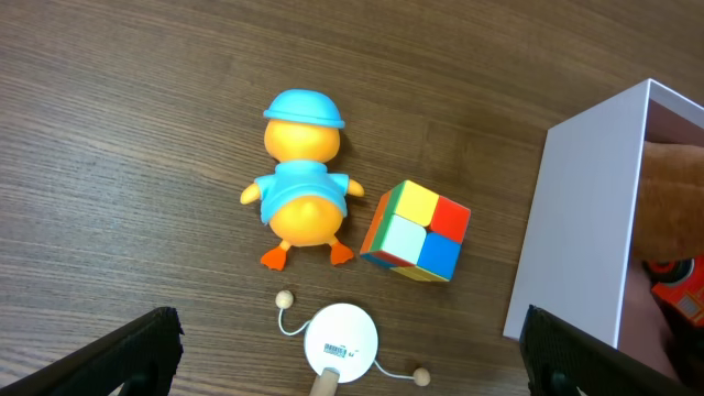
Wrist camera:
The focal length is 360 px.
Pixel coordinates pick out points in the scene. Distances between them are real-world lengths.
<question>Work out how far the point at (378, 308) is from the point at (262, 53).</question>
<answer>0.214 m</answer>
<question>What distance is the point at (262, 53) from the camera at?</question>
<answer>0.278 m</answer>
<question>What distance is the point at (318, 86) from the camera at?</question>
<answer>0.284 m</answer>
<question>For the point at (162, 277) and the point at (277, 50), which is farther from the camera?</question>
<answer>The point at (277, 50)</answer>
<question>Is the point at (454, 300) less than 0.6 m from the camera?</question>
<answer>Yes</answer>
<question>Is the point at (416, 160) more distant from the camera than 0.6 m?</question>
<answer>No</answer>
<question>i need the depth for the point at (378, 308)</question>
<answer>0.257 m</answer>
